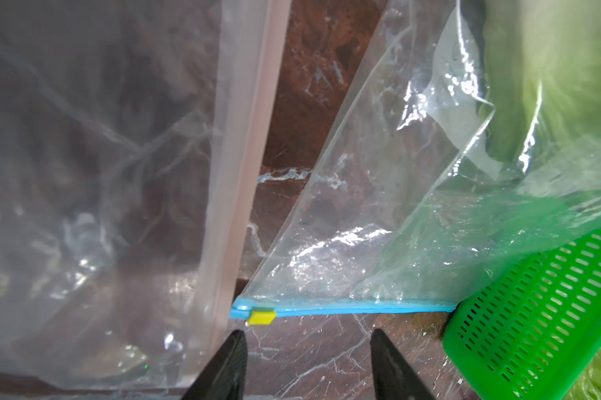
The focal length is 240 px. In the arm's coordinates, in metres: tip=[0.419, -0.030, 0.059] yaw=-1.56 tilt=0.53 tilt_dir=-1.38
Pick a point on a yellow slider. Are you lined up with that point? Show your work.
Yellow slider: at (261, 317)
Going straight down, the gripper lands at: (272, 281)
Error right in the image ≈ -0.009 m
Error up in the image ≈ -0.016 m
Image right, in the arm's axes = (cos(yaw), sin(yaw)) = (cos(-1.56), sin(-1.56)) = (0.011, -1.000)
Image up, in the arm's axes = (-sin(yaw), cos(yaw)) = (1.000, 0.011)
Move = error right × image right + error up × image up = -0.009 × (0.011, -1.000) + (-0.016) × (1.000, 0.011) = (-0.016, 0.009) m
Target = tip + move = (0.419, -0.030) + (-0.016, 0.009) = (0.403, -0.021) m
Distance to move = √((-0.016)² + 0.009²) = 0.018 m
Lined up (within 0.02 m)? 0.018 < 0.02, so yes
